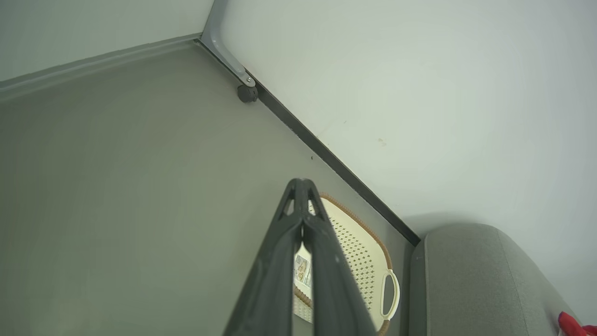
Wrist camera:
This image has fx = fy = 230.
Q: From this vantage point, how far off is pixel (103, 38) in meters?
A: 0.414
Q: From this vantage point, how far off is pixel (196, 48) in meters?
A: 0.691
Q: From this vantage point, how far off is pixel (479, 255) in meters?
A: 0.625
Q: From this vantage point, how far off is pixel (196, 19) in meters?
A: 0.589
Q: From this vantage point, how far off is pixel (480, 285) in meters?
A: 0.570
Q: From this vantage point, how far off is pixel (547, 190) in meters?
A: 0.608
Q: Please report the distance between the lens and pixel (273, 163). I need it in meters.
A: 0.684
